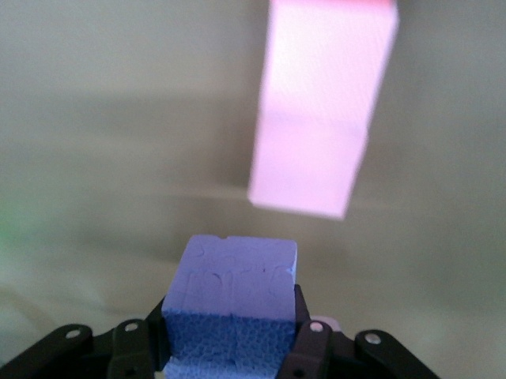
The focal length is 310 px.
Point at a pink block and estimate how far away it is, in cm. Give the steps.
Pixel: (327, 53)
Endpoints: (261, 97), (373, 110)
Size in pixels = sqrt((373 - 261)**2 + (110 - 97)**2) = 113 px
Actual size ~ 6.2 cm
Distance = focal length * actual size / size in pixels = 310 * 6.2 / 113 = 17.0 cm
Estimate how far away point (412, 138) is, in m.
0.230
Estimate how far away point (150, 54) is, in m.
0.224
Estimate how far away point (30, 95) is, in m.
0.248
